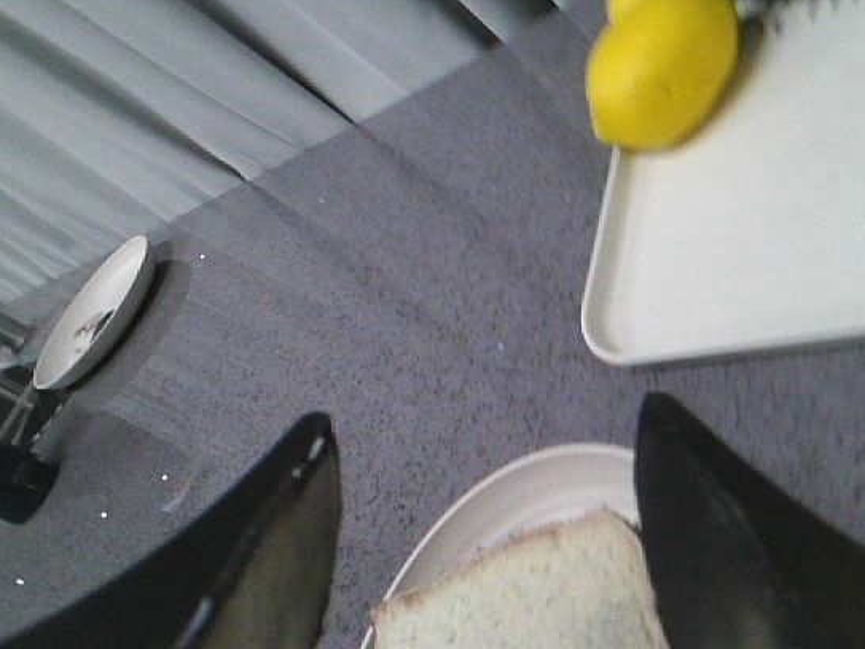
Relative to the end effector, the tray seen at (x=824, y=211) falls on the right.
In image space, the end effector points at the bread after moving down.
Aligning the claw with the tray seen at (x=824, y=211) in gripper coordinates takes 0.142 metres right and 0.031 metres down.
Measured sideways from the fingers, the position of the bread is 0.025 metres right.
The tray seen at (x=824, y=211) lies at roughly 0.333 metres from the camera.
